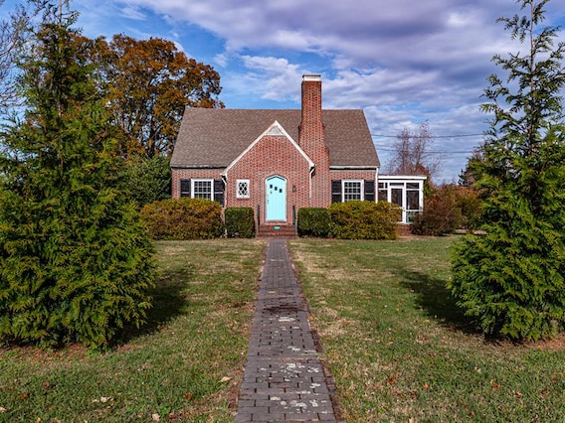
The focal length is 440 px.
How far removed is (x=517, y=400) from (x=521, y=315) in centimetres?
157

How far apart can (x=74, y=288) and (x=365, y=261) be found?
32.1 feet

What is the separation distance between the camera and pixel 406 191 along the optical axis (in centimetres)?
2688

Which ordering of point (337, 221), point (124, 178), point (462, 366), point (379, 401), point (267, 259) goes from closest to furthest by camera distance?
point (379, 401), point (462, 366), point (124, 178), point (267, 259), point (337, 221)

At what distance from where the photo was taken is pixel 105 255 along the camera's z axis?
5.41 m

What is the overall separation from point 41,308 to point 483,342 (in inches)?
221

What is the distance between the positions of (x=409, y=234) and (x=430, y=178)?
27.5m

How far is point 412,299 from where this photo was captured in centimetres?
834

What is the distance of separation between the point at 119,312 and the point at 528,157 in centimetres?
561

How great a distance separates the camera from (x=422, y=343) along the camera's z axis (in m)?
5.77

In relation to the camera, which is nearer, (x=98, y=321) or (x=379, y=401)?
(x=379, y=401)

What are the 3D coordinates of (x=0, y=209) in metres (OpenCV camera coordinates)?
(-3.33, -0.03, 5.21)

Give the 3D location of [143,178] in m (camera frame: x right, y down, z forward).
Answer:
(-8.29, -1.99, 26.23)

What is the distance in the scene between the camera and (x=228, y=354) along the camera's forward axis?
5.36 m

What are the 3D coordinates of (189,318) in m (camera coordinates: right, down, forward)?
(-1.50, 1.73, 7.08)

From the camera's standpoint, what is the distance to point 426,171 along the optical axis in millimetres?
48792

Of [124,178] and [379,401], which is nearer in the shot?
[379,401]

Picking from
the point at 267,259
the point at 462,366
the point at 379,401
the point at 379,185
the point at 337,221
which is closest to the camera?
the point at 379,401

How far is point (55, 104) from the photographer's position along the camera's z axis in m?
5.66

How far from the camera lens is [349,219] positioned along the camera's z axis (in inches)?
816

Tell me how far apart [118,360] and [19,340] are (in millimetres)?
1595

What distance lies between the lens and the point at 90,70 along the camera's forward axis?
5.86 metres

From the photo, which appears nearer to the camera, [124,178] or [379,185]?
[124,178]
